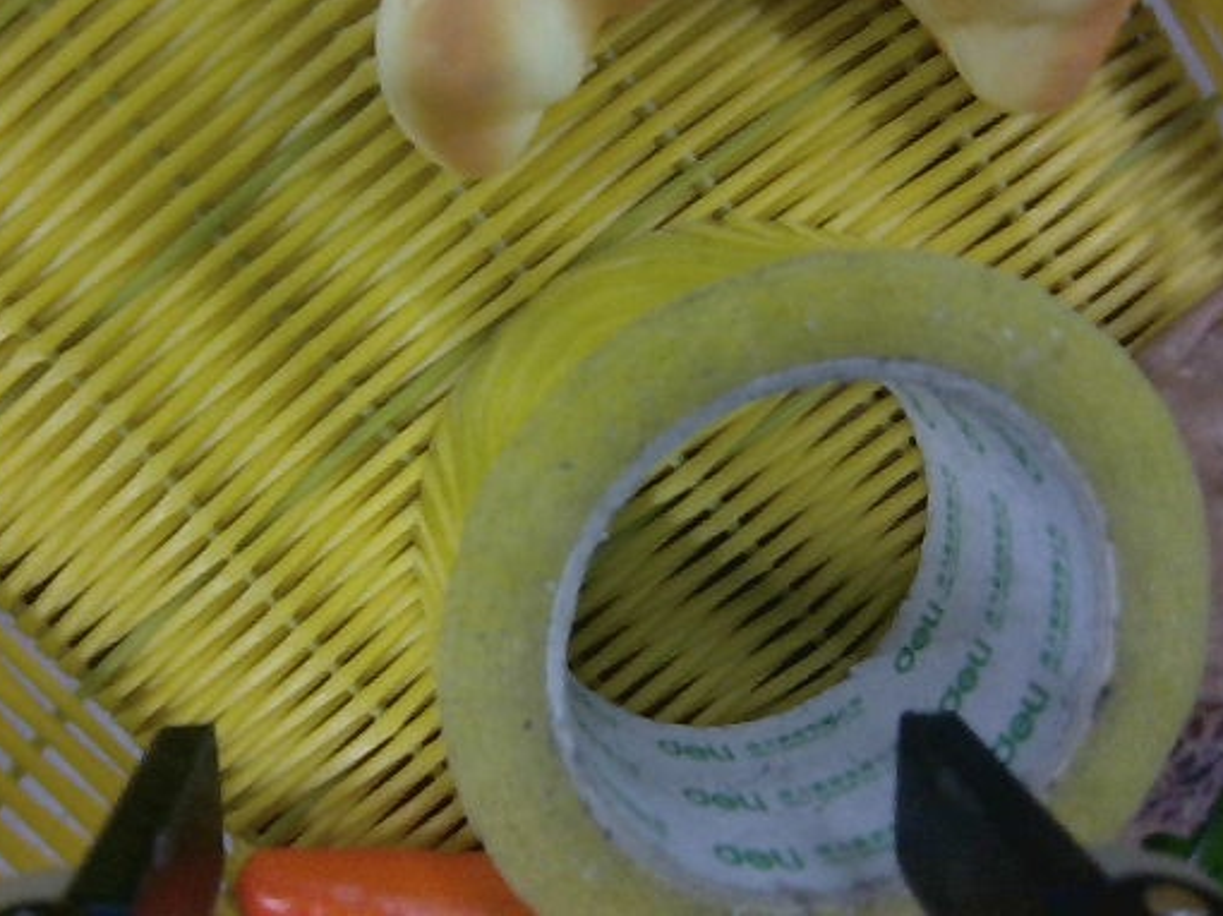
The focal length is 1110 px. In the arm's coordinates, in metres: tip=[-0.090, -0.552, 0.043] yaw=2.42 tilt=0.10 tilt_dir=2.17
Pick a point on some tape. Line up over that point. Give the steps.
Tape: at (1051, 615)
Spot straight below the gripper: (550, 744)
Gap right in the picture ≈ 0.077 m
Gap up in the picture ≈ 0.014 m
Picture right, in the arm's axes = (cos(yaw), sin(yaw)) = (cos(2.42), sin(2.42)) = (-0.751, 0.661)
Picture up, in the arm's axes = (-sin(yaw), cos(yaw)) = (-0.661, -0.751)
Move = gap right × picture right + gap up × picture up = 0.077 × (-0.751, 0.661) + 0.014 × (-0.661, -0.751) = (-0.067, 0.040) m
Target = tip + move = (-0.090, -0.552) + (-0.067, 0.040) = (-0.157, -0.512) m
Distance to move = √((-0.067)² + 0.040²) = 0.078 m
Already lined up (within 0.02 m)? 0.078 ≥ 0.02, so no
